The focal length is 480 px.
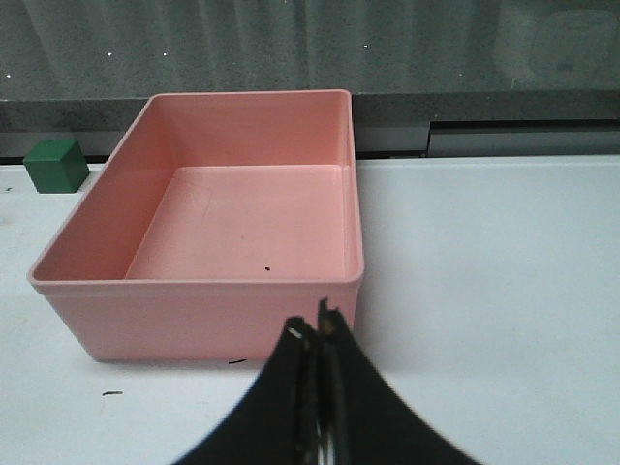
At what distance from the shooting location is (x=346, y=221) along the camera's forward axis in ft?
1.62

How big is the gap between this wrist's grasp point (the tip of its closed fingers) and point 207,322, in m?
0.26

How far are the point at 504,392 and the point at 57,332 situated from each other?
0.38 meters

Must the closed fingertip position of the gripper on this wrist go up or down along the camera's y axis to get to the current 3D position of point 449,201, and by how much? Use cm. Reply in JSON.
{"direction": "up", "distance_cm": 5.5}

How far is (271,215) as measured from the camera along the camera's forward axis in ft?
1.81

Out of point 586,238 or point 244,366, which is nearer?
point 244,366

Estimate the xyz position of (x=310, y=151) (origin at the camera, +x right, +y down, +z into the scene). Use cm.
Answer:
(0.5, -9.0, 61.7)

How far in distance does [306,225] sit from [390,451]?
1.551 ft

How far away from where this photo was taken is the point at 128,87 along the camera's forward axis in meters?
0.62

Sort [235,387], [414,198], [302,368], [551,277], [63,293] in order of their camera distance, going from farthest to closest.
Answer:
[414,198], [551,277], [235,387], [63,293], [302,368]

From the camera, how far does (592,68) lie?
2.018 feet

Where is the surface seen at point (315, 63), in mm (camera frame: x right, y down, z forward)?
(12, -219, 665)

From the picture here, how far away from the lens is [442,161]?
63.1 centimetres

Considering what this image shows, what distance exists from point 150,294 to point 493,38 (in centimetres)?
62.0

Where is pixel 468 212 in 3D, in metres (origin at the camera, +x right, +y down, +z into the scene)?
(0.184, -0.010, 0.545)

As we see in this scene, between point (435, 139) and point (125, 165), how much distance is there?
386 millimetres

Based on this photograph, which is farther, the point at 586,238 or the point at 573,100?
the point at 573,100

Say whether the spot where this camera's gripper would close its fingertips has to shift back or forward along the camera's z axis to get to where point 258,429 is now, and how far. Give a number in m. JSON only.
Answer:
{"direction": "back", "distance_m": 0.047}

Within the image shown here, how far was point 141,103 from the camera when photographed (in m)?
0.60

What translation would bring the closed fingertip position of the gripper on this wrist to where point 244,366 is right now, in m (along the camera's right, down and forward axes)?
(-0.055, 0.089, 0.281)

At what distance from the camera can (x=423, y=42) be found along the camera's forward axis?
0.71 metres

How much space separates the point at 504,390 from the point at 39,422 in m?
0.36

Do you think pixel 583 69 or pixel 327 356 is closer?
pixel 327 356

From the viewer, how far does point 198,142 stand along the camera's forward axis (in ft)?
2.02

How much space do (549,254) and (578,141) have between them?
21.8cm

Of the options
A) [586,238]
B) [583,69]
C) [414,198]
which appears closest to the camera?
[586,238]

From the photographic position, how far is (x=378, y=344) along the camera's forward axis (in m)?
0.41
